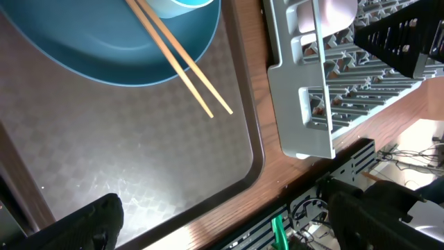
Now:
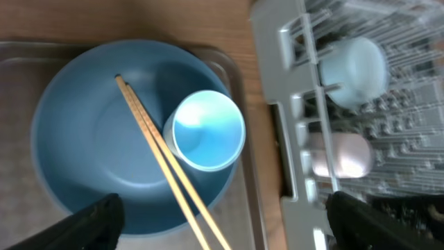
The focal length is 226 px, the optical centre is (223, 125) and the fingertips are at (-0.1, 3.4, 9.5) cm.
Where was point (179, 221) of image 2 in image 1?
[167, 75]
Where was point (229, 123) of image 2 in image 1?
out of view
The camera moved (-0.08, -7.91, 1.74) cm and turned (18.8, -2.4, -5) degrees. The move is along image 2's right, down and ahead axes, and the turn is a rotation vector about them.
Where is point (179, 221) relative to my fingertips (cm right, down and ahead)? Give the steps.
In image 1: (167, 75)
Lens distortion: small
With the camera's turn undone = (167, 75) rotated by (-18.8, 2.4, 5) degrees = (179, 146)
Parallax in y = 146 - 221 = -75 px
Pixels from centre = 146 - 125 = 21 px
Depth = (focal length × move down - pixels from centre × move ahead) / parallax = (226 × (-7.91) - 21 × 1.74) / (-75) = (-1787.66 - 36.54) / (-75) = -1824.2 / (-75) = 24.3 cm
Right of the camera = (x - centre x) × depth / focal length = (179 - 223) × 24.3 / 226 = -4.7 cm
Down from the camera = (y - centre y) × depth / focal length = (221 - 125) × 24.3 / 226 = 10.3 cm
From the fingertips = (right, down, depth) - fingertips = (-4.7, 10.3, 24.3) - (-0.1, 3.4, 9.5) = (-4.6, 6.9, 14.8) cm
Would closing now pinch that exact spot? no
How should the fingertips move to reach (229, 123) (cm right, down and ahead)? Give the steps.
In image 1: out of view, so can't triangulate
Depth ≈ 24.7 cm
Right of the camera = (x - centre x) × depth / focal length = (229 - 223) × 24.7 / 226 = 0.7 cm
Down from the camera = (y - centre y) × depth / focal length = (123 - 125) × 24.7 / 226 = -0.2 cm
From the fingertips = (right, down, depth) - fingertips = (0.7, -0.2, 24.7) - (-0.1, 3.4, 9.5) = (0.8, -3.6, 15.2) cm
Would closing now pinch that exact spot? no
